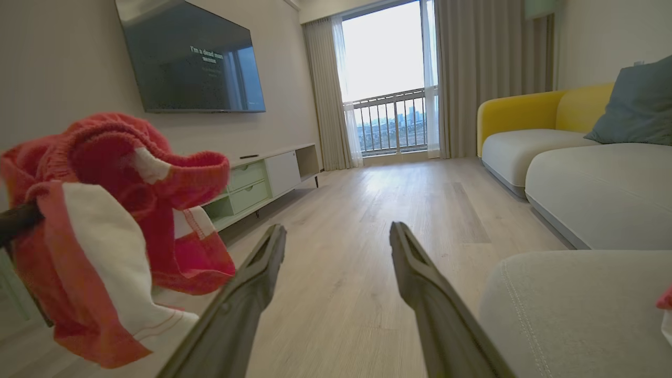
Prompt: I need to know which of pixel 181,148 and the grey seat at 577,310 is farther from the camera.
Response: pixel 181,148

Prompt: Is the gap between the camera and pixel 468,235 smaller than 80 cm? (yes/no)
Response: No.

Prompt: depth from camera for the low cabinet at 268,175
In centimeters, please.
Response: 196

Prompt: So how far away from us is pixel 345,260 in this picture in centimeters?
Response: 127

